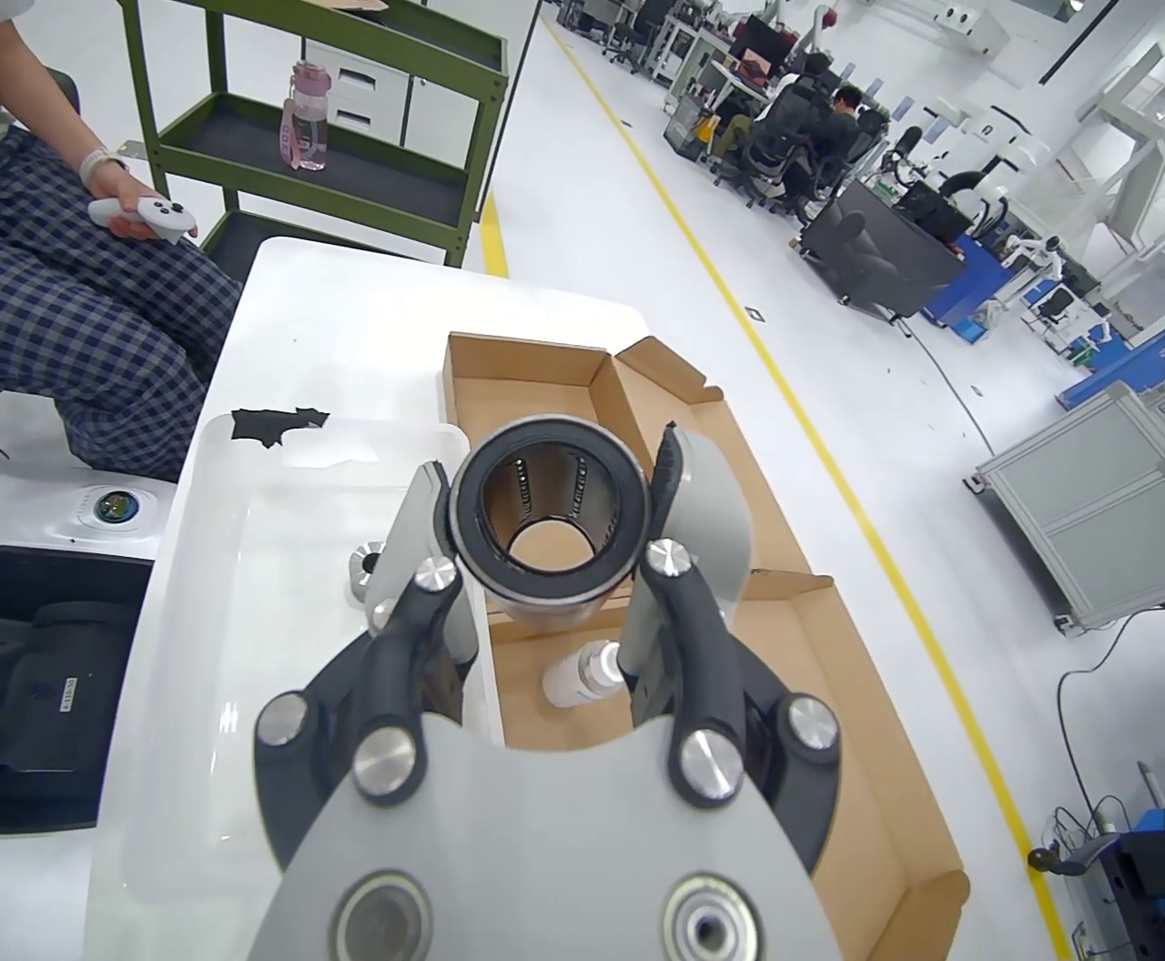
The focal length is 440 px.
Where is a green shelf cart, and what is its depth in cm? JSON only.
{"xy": [400, 182], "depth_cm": 109.5}
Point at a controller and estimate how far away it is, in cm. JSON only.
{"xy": [145, 217], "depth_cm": 53.3}
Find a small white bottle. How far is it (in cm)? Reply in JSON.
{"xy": [578, 676], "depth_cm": 31.8}
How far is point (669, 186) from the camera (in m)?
3.08
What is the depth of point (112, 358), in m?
0.50
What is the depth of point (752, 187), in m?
3.70
